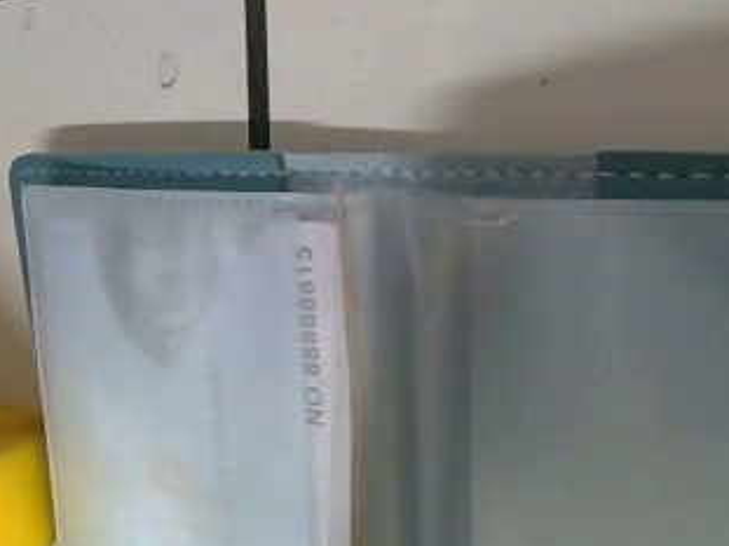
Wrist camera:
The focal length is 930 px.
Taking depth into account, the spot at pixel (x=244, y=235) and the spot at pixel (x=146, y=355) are 2.8 cm apart.
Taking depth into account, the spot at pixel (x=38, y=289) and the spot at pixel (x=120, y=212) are 2.5 cm apart.
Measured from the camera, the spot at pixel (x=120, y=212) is 14.0 cm away.
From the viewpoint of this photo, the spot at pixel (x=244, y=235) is 12.8 cm away.
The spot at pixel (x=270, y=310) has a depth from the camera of 12.7 cm.
